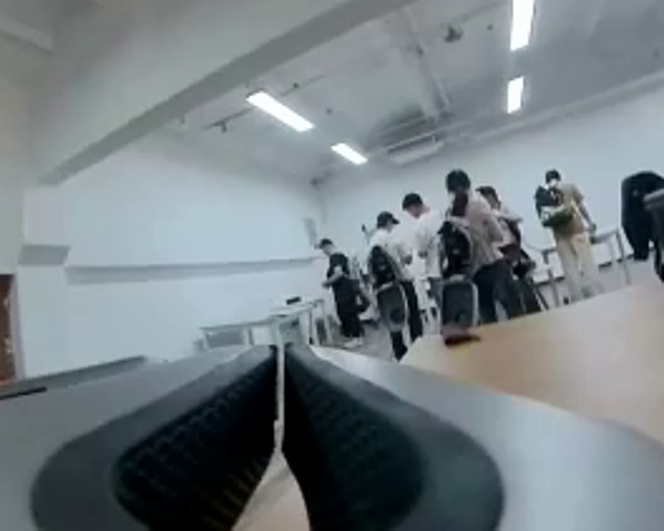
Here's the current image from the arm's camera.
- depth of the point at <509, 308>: 2.48 m.
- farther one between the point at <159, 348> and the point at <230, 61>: The point at <159, 348>.
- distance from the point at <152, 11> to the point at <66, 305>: 2.45 m.
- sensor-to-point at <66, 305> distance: 2.81 m.
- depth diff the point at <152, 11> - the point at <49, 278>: -0.80 m.
